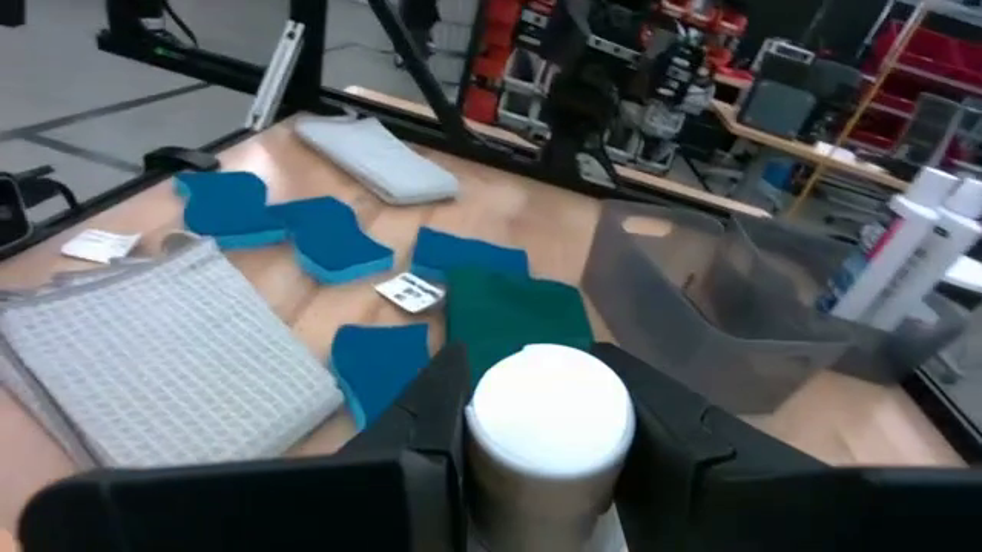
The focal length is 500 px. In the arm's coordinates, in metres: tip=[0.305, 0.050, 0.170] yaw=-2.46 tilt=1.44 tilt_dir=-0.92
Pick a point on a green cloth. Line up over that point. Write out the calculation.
Green cloth: at (510, 312)
Going straight down, the gripper lands: below the image
Offset right in the image ≈ 0.029 m
Offset up in the image ≈ 0.218 m
Image right, in the arm's axes = (cos(yaw), sin(yaw)) = (cos(-2.46), sin(-2.46)) = (-0.777, -0.630)
Image up, in the arm's axes = (-sin(yaw), cos(yaw)) = (0.630, -0.777)
Move = offset right × image right + offset up × image up = 0.029 × (-0.777, -0.630) + 0.218 × (0.630, -0.777) = (0.115, -0.188) m
Target = tip + move = (0.305, 0.050) + (0.115, -0.188) = (0.420, -0.138) m
Length of the move = √(0.115² + (-0.188)²) = 0.220 m
Already lined up (within 0.02 m)? 0.220 ≥ 0.02, so no
